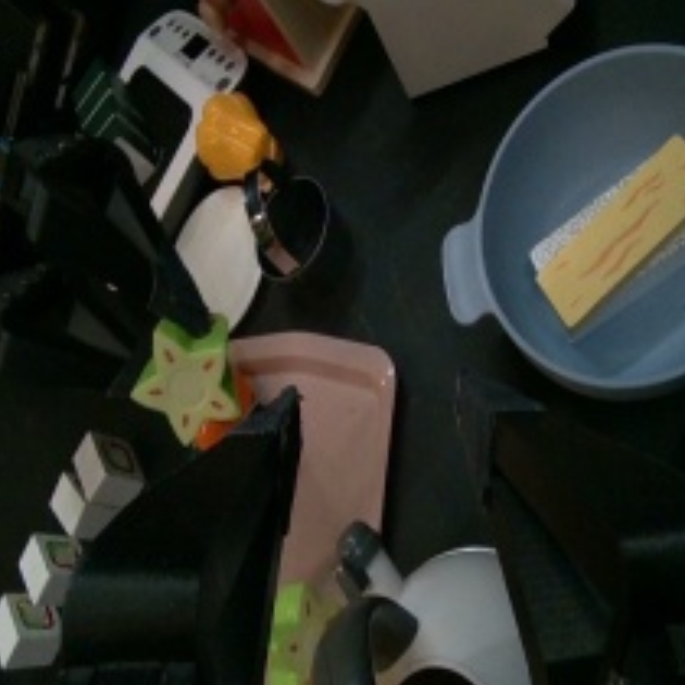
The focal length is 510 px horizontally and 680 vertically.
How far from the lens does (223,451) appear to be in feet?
0.346

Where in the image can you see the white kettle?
(425, 631)

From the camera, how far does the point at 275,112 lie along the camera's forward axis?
0.419 metres

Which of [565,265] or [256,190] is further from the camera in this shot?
[256,190]

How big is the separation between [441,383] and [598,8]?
7.52 inches

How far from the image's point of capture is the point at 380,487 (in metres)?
0.277

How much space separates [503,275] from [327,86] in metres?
0.211

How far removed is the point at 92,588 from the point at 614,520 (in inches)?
3.00

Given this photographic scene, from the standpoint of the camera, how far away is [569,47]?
0.984ft

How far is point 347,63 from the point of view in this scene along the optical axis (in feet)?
1.290

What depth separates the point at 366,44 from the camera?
1.275ft

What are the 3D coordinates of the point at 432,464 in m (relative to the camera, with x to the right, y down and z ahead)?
(0.048, 0.049, 0.273)

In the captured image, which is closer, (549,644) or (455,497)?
(549,644)

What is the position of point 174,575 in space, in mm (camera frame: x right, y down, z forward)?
(-24, 25, 73)

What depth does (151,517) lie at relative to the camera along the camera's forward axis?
8.5cm

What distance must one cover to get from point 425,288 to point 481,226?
6.7cm

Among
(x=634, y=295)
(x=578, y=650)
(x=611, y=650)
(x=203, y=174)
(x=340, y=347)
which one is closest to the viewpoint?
(x=611, y=650)

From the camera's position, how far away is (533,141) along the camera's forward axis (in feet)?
0.847
